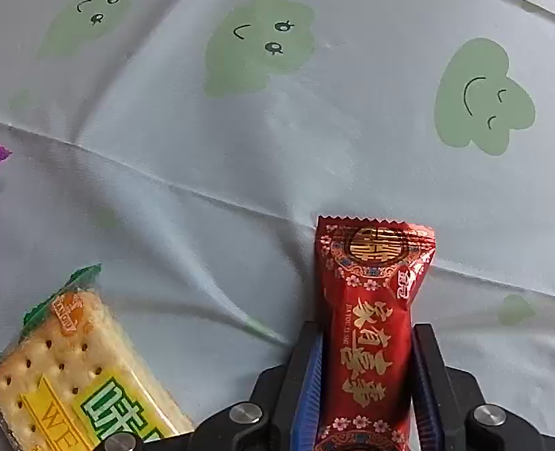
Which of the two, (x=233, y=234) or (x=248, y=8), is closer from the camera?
(x=233, y=234)

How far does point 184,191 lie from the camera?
138 mm

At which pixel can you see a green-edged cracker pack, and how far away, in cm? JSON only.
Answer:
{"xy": [71, 389], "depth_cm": 9.8}

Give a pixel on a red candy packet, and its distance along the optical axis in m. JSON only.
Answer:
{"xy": [372, 348], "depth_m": 0.104}

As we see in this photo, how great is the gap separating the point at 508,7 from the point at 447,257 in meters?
0.153

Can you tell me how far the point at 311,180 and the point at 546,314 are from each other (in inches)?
3.71

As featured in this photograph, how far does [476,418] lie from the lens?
0.070m

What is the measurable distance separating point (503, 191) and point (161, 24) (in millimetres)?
162

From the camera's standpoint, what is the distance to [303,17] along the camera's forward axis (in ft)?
0.553

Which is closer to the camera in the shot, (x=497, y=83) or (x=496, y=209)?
(x=496, y=209)

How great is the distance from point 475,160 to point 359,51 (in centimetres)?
6.7

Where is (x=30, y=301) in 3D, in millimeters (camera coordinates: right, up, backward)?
(-86, -25, -123)

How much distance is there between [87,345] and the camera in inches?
4.07

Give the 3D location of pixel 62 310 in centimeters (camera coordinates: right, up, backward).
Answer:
(-6.3, -2.4, -10.7)

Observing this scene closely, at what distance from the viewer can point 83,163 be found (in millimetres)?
141

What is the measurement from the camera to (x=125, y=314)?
0.122m

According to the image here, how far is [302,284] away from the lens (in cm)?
12.6

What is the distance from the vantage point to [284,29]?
6.53 inches

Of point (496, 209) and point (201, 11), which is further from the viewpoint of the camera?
point (201, 11)
